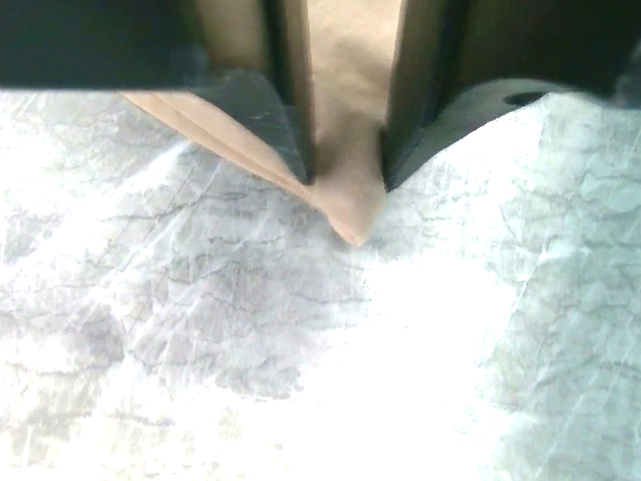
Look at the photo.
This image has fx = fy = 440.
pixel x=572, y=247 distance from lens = 14.7 cm.
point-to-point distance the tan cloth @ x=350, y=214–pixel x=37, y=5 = 12.3 cm.
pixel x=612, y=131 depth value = 15.1 cm.
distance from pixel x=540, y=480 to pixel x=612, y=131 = 12.1 cm.
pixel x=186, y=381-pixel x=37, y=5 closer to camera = Pixel x=37, y=5.
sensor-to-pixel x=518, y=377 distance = 14.2 cm.
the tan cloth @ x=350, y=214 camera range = 14.8 cm.
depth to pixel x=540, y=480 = 13.8 cm.
